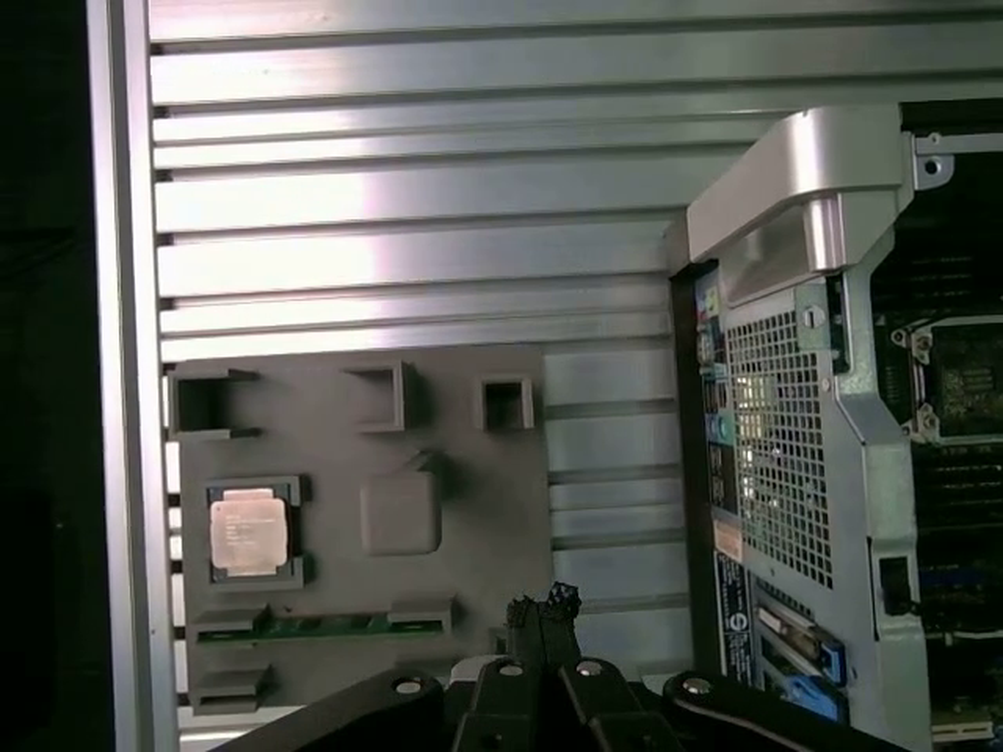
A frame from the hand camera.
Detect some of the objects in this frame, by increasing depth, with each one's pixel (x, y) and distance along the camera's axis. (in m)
silver desktop computer case: [807, 315]; 0.228 m
green RAM module: [270, 627]; 0.352 m
CPU processor: [253, 522]; 0.353 m

